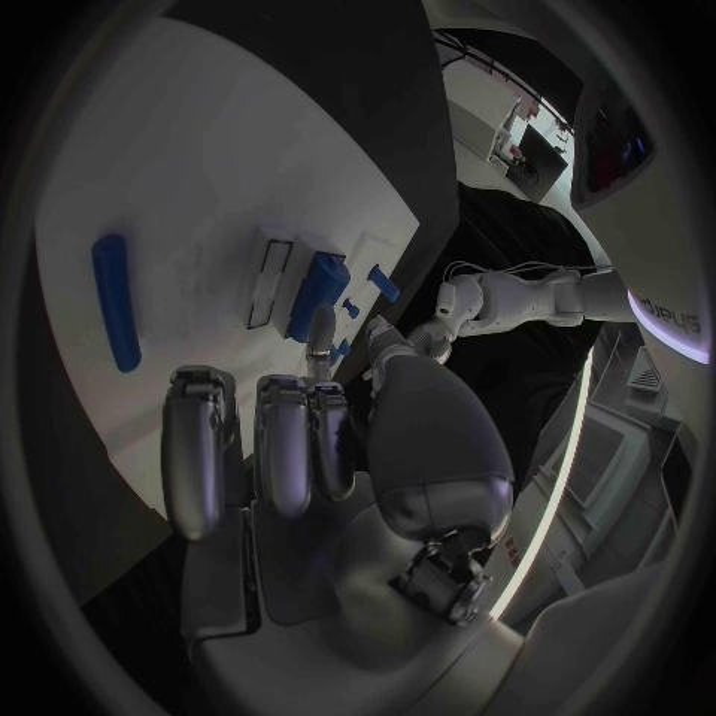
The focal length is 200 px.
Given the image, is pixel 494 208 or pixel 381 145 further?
pixel 494 208

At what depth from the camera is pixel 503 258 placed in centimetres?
103.7

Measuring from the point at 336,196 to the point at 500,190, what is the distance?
162.1 centimetres

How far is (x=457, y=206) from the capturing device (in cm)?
42.8

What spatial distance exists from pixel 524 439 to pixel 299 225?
1.263 meters

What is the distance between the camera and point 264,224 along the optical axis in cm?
10.3

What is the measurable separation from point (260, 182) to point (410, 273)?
0.438 m

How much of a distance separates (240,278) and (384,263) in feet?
0.704

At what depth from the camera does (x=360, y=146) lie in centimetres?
11.7

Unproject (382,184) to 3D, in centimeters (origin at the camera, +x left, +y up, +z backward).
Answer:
(-2.9, 13.2, -16.4)

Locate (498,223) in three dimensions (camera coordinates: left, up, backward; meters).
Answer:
(-0.971, 0.713, -1.013)

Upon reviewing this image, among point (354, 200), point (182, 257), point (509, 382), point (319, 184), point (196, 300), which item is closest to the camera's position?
point (182, 257)

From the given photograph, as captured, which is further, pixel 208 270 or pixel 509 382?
pixel 509 382

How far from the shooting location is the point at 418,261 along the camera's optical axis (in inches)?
17.70

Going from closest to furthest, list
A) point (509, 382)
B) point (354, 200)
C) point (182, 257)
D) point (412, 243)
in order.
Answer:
point (182, 257) < point (354, 200) < point (412, 243) < point (509, 382)

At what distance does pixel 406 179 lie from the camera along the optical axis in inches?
7.43

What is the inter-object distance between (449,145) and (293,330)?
294 millimetres

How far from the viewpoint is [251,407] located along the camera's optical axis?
206 millimetres

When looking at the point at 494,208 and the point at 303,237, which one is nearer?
the point at 303,237

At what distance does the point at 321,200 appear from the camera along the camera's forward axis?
0.125 metres

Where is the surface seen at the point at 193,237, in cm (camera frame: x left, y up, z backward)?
(7.7, 4.6, -7.3)

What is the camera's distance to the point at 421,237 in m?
0.362

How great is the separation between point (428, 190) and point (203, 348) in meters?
0.320
